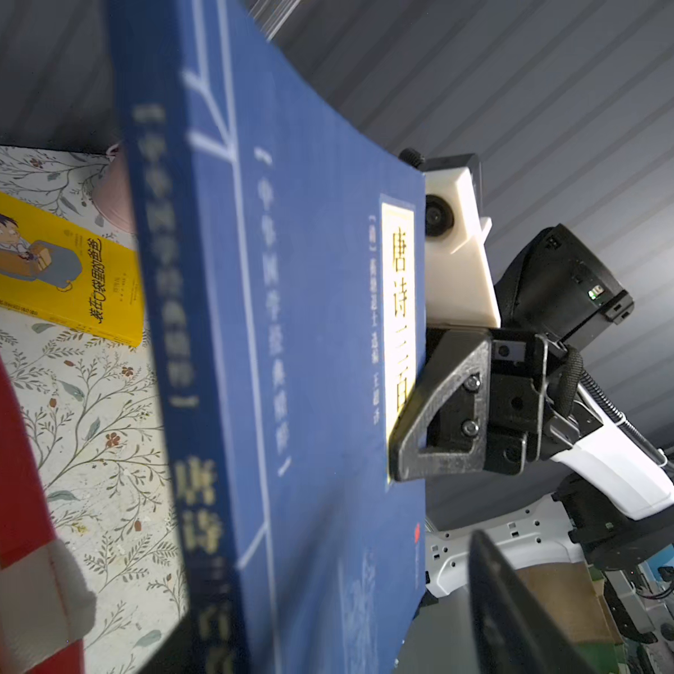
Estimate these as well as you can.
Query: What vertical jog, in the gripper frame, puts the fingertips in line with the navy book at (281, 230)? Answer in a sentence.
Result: Nudge it 7.4 centimetres up.
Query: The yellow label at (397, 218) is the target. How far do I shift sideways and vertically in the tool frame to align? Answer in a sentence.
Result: You'd move 1.1 centimetres to the right and 6.5 centimetres up.
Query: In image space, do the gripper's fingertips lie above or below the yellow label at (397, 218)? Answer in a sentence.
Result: The gripper's fingertips appear below the yellow label at (397, 218) in the picture.
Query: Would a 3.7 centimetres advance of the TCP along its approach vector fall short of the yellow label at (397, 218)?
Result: Yes
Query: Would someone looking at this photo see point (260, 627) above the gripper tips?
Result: No.
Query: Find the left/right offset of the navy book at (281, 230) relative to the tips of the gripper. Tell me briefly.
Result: Around 1.3 centimetres to the left.
